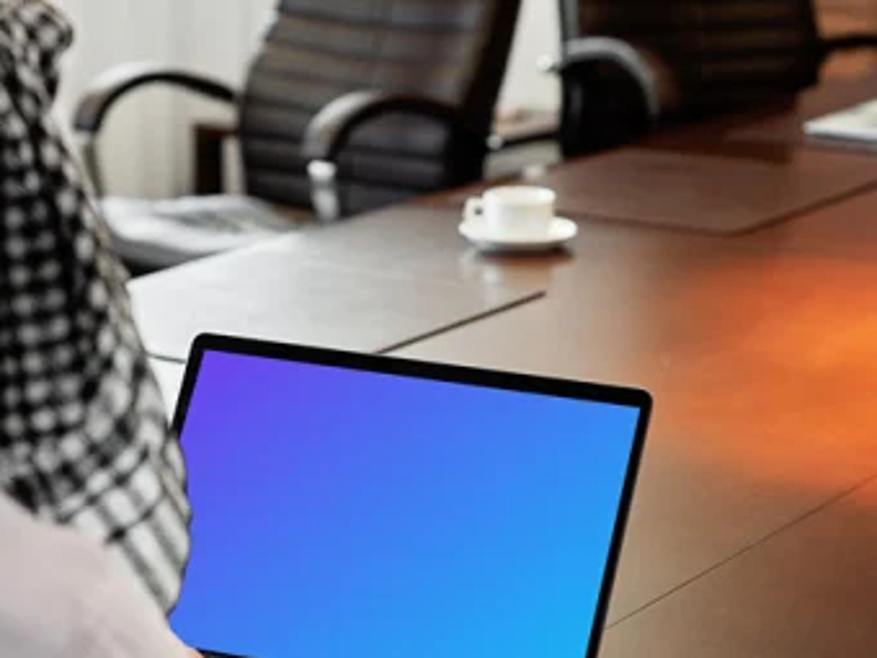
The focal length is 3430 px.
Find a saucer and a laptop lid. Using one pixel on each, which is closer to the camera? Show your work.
Saucer: at (522, 243), depth ≈ 414.0 cm
Laptop lid: at (403, 522), depth ≈ 281.0 cm
Comparison: 281.0 < 414.0
Closer: laptop lid
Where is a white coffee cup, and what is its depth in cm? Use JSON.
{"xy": [514, 212], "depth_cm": 415.0}
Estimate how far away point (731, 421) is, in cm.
341.7
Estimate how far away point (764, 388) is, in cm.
354.3
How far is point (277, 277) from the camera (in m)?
4.032
